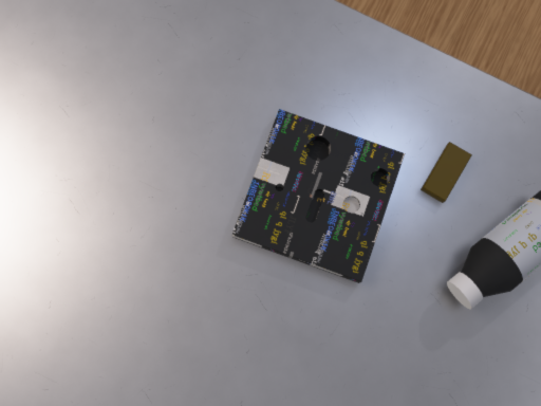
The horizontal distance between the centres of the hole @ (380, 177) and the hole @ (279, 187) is 9.1cm.
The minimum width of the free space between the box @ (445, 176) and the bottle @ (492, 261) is 4.6cm.
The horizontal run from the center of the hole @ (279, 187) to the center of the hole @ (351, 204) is 6.6cm.
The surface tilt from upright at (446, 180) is 90°.
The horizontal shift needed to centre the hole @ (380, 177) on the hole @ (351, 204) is 3.6cm.
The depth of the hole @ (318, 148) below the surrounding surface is 1.6cm.
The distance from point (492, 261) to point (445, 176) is 9.3cm.
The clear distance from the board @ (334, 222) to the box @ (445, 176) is 2.5cm.
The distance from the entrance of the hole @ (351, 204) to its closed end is 0.4cm.
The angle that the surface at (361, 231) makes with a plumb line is 90°.
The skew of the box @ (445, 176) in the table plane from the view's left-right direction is 59°.
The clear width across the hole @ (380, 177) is 1.7cm.
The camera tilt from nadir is 10°.
